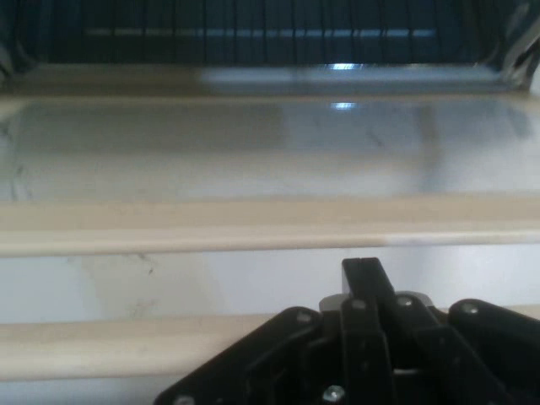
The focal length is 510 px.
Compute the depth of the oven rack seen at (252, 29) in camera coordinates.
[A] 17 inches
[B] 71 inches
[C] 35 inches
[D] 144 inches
A
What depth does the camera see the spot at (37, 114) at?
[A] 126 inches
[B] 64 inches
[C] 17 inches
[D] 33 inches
C
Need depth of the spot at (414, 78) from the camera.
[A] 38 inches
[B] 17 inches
B
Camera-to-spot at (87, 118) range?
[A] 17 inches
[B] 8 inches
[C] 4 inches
A
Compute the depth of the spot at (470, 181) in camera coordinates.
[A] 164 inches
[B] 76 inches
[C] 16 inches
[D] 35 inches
C
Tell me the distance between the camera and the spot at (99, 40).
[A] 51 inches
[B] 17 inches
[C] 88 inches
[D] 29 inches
B
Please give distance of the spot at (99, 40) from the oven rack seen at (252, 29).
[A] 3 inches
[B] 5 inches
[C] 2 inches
B
